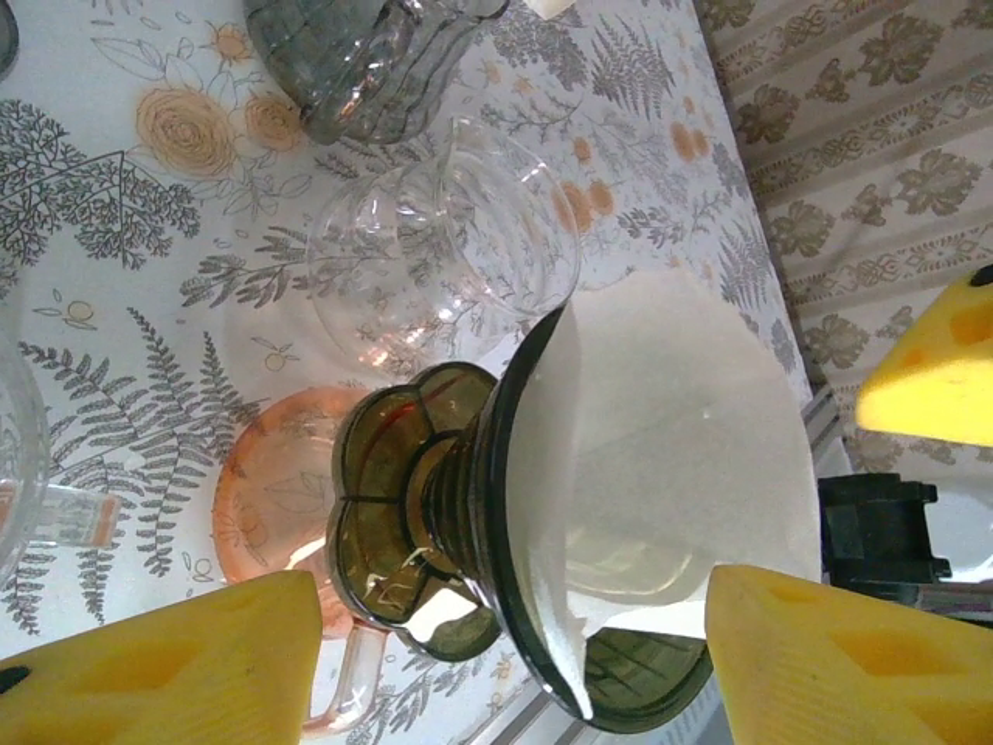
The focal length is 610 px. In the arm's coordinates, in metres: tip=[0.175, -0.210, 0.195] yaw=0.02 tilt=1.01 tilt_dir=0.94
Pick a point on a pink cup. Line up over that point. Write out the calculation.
Pink cup: at (255, 497)
Where the gripper would land: (169, 574)
Gap right in the image ~ 0.029 m
Gap up in the image ~ 0.029 m
Image right, in the arm's axes = (cos(yaw), sin(yaw)) = (cos(0.02), sin(0.02)) = (1.000, 0.020)
Image up, in the arm's axes = (-sin(yaw), cos(yaw)) = (-0.020, 1.000)
Move = gap right * image right + gap up * image up = 0.029 * (1.000, 0.020) + 0.029 * (-0.020, 1.000) = (0.028, 0.030) m
Goal = tip + move = (0.175, -0.210) + (0.028, 0.030) = (0.203, -0.180) m
Distance to move = sqrt(0.028**2 + 0.030**2) = 0.041 m
Lined up to begin with (within 0.02 m)? 0.041 >= 0.02, so no
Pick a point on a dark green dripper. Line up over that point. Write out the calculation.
Dark green dripper: at (419, 512)
Where the gripper would land: (169, 574)
Gap right in the image ~ 0.045 m
Gap up in the image ~ 0.019 m
Image right, in the arm's axes = (cos(yaw), sin(yaw)) = (cos(0.02), sin(0.02)) = (1.000, 0.020)
Image up, in the arm's axes = (-sin(yaw), cos(yaw)) = (-0.020, 1.000)
Move = gap right * image right + gap up * image up = 0.045 * (1.000, 0.020) + 0.019 * (-0.020, 1.000) = (0.045, 0.020) m
Goal = tip + move = (0.175, -0.210) + (0.045, 0.020) = (0.220, -0.190) m
Distance to move = sqrt(0.045**2 + 0.020**2) = 0.049 m
Lined up to begin with (within 0.02 m)? 0.049 >= 0.02, so no
